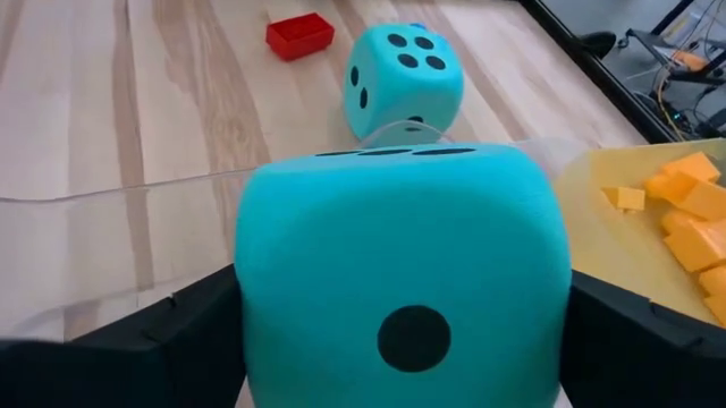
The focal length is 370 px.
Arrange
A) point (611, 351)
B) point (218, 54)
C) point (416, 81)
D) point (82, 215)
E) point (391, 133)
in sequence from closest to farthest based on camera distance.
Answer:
point (611, 351) < point (82, 215) < point (416, 81) < point (391, 133) < point (218, 54)

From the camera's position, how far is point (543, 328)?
0.08 m

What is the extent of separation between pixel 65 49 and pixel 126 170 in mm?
139

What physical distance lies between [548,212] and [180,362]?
0.252 feet

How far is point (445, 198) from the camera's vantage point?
0.08m

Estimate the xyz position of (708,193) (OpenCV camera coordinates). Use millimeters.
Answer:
(326, -12, 346)

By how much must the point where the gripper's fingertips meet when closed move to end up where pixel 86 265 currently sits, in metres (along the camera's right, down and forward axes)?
(-0.174, 0.017, 0.107)

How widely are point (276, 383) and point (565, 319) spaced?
0.07 metres

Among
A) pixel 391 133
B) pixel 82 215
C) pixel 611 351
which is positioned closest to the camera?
pixel 611 351

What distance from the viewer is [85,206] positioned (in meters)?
0.23

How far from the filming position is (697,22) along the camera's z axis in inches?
109.31

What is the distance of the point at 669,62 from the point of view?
2658 millimetres

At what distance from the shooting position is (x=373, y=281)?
77 mm

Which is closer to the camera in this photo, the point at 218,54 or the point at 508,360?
the point at 508,360

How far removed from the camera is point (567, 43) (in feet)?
1.87

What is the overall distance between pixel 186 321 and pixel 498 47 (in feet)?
1.84

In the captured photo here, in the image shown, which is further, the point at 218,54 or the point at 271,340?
the point at 218,54

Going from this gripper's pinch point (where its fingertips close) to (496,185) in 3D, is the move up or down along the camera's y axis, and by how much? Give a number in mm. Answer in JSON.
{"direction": "up", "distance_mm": 23}

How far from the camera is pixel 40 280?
0.675ft

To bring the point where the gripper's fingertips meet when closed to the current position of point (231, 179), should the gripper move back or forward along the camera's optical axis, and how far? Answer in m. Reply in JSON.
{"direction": "forward", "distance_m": 0.167}

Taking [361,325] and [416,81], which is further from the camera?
[416,81]

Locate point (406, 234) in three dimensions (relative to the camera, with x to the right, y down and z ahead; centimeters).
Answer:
(0.9, 0.6, 7.6)

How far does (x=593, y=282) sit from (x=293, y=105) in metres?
0.30

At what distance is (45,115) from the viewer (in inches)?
10.35

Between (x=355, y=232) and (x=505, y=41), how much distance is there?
55.7 cm

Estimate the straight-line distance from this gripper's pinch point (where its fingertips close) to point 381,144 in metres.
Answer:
0.22

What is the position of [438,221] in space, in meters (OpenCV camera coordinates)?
(0.015, 0.003, 0.076)
